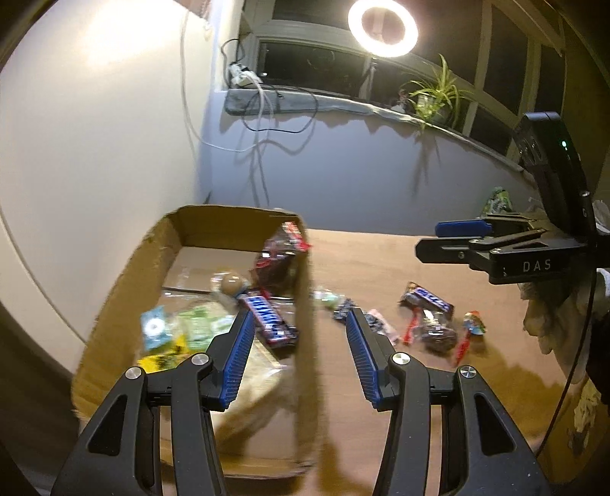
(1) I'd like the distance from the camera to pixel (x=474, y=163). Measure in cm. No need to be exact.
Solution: Close to 70 cm.
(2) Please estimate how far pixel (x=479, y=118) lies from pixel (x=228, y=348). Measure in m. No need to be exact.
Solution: 2.10 m or so.
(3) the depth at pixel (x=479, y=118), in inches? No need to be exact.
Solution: Roughly 47 in.
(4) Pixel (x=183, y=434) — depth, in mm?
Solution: Roughly 41 mm from the viewpoint.
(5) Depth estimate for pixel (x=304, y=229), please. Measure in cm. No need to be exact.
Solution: 25 cm.
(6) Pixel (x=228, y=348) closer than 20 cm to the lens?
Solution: Yes.
